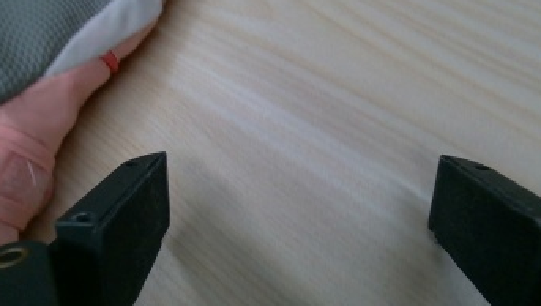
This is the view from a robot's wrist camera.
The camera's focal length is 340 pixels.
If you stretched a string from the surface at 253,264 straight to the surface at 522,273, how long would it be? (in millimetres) 68
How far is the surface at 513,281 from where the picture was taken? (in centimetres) 6.6
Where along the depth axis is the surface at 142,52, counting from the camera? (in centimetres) 13.9
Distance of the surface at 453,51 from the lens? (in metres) 0.133
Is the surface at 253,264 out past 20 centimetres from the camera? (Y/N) N.
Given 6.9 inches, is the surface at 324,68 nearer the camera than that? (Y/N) Y.
